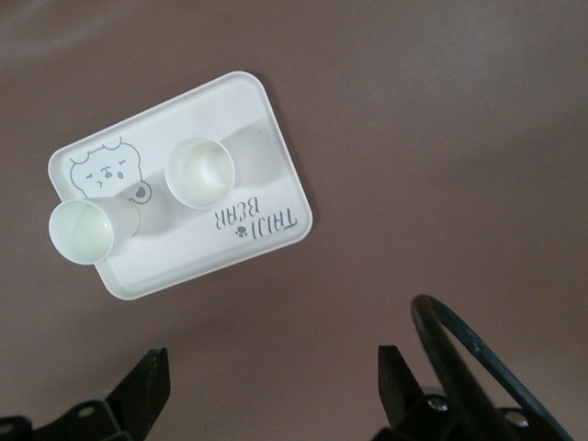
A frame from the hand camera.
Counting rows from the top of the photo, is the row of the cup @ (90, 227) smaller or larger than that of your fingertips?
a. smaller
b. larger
a. smaller
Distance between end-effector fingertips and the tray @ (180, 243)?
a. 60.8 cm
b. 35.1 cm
b. 35.1 cm
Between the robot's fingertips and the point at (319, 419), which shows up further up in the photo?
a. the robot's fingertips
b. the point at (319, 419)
a. the robot's fingertips
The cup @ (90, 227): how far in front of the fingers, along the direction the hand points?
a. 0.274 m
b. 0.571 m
a. 0.274 m
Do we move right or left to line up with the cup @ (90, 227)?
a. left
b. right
a. left
